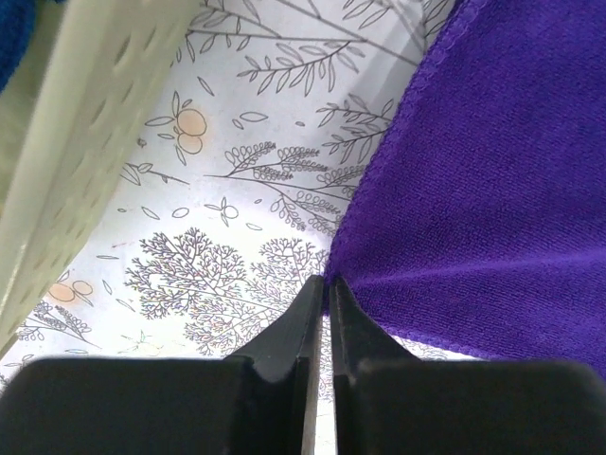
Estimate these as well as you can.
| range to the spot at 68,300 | 19.3 cm |
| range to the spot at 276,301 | 18.5 cm |
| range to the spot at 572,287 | 16.5 cm |
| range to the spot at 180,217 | 16.6 cm |
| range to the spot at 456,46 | 12.3 cm |
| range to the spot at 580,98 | 12.8 cm |
